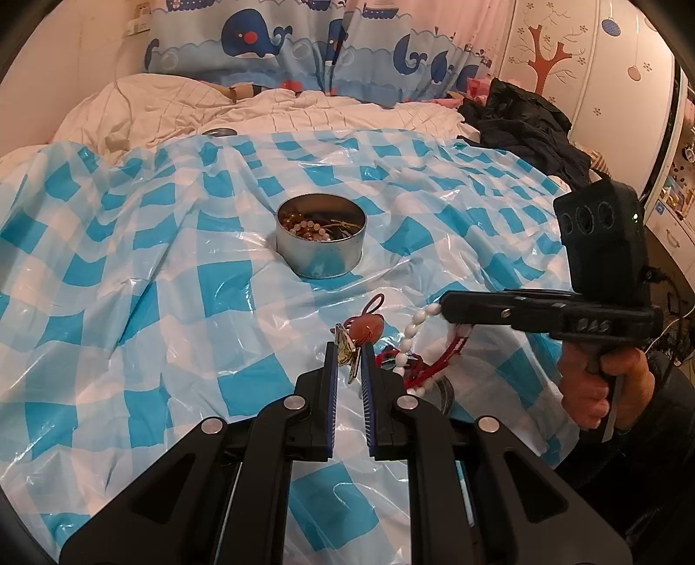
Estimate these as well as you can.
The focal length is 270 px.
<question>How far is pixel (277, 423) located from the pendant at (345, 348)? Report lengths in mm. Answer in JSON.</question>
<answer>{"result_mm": 79}</answer>
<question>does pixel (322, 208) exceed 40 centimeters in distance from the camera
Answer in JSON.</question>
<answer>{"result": false}</answer>
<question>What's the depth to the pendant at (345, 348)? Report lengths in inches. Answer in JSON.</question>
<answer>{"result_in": 5.7}</answer>
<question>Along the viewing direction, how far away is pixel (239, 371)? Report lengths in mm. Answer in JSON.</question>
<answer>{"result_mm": 199}</answer>
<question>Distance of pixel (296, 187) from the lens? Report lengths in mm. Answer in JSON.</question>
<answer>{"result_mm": 396}</answer>
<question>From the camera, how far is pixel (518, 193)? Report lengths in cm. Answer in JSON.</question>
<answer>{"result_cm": 56.2}</answer>
